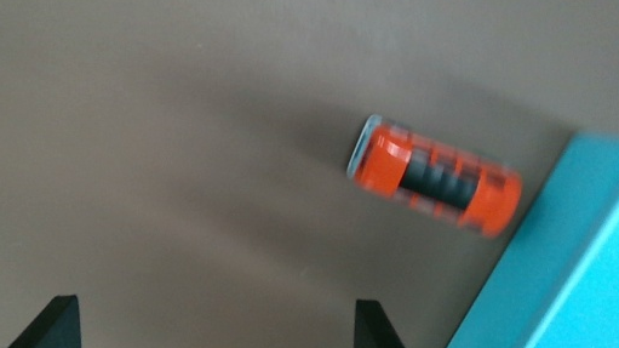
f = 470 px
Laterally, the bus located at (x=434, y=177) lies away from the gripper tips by 5.5in right.
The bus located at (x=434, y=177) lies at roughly 12.9in from the camera.
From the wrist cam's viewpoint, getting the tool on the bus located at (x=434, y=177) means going up.
